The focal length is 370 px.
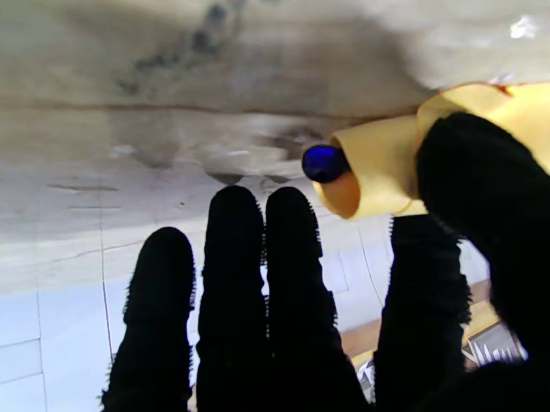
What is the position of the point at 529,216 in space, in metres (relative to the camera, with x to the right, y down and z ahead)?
(0.044, 0.002, 0.061)

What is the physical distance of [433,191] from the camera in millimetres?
82

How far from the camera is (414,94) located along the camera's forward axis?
8.1 centimetres

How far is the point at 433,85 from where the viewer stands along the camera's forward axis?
0.255ft

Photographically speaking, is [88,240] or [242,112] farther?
[88,240]

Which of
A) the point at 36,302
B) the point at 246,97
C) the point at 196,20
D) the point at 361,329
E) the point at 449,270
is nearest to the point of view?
the point at 196,20

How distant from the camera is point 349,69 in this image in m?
0.067

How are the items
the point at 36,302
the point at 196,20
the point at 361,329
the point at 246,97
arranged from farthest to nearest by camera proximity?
1. the point at 361,329
2. the point at 36,302
3. the point at 246,97
4. the point at 196,20

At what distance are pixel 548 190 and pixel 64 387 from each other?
360 mm

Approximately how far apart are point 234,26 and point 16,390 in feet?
1.142

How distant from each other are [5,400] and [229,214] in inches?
11.44

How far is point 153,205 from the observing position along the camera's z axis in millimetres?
132

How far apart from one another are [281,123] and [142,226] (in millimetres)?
96

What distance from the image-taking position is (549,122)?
0.088m

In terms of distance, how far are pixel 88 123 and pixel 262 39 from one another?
37mm

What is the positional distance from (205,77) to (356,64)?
27 mm

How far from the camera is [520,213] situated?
0.062m

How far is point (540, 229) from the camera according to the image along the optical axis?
0.059 metres

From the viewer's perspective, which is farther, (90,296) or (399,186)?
(90,296)

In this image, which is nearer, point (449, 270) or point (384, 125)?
point (384, 125)

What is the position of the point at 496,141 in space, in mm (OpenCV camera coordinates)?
(47, -14, 75)

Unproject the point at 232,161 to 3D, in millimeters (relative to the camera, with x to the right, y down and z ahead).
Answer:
(-11, -12, 104)

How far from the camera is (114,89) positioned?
0.062m
